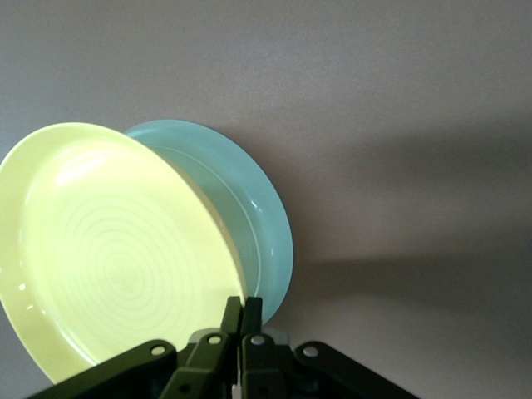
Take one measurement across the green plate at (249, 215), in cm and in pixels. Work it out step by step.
True size ≈ 14.6 cm
Edges: (170, 119), (289, 282)
Size in pixels = √((289 - 170)² + (282 - 119)²) = 202 px
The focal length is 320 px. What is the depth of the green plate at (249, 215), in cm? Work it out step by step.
Distance = focal length · true size / size in pixels = 320 · 14.6 / 202 = 23.1 cm
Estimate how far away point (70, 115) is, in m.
0.270
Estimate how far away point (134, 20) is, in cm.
22.9
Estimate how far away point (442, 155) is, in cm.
18.2
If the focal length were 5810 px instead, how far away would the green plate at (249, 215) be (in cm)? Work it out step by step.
Distance = focal length · true size / size in pixels = 5810 · 14.6 / 202 = 419.9 cm
